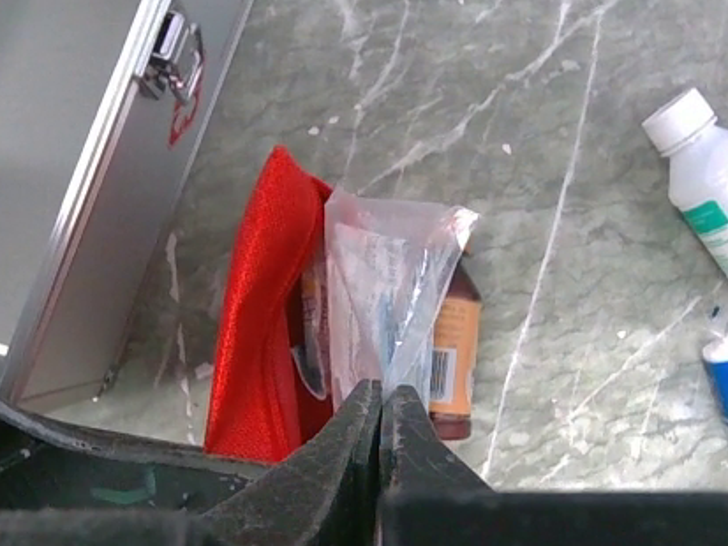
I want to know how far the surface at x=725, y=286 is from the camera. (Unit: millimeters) 344 mm.
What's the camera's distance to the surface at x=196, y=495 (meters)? 0.180 m.
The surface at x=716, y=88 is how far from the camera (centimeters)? 35.2 cm.
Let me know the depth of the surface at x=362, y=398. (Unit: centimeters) 13.5 cm.
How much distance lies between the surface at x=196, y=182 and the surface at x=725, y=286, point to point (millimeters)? 267 mm.
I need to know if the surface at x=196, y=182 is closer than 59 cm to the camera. Yep.
